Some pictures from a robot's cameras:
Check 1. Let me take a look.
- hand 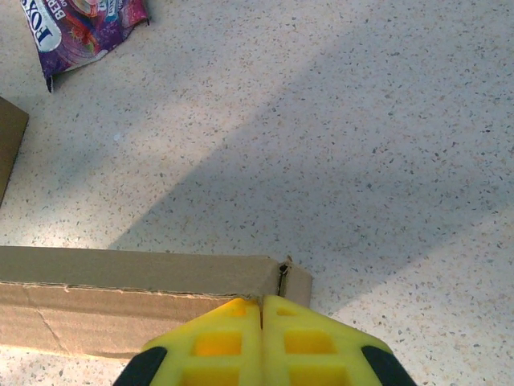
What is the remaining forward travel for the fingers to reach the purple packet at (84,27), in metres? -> 0.328 m
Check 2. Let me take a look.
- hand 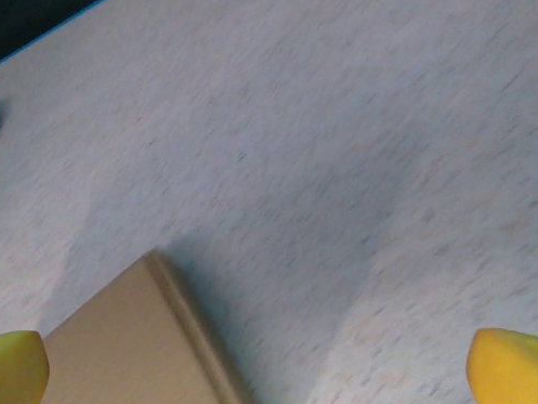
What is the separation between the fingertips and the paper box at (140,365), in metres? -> 0.193 m
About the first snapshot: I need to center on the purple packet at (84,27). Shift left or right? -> left
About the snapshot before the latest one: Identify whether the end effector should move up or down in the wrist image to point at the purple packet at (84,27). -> up
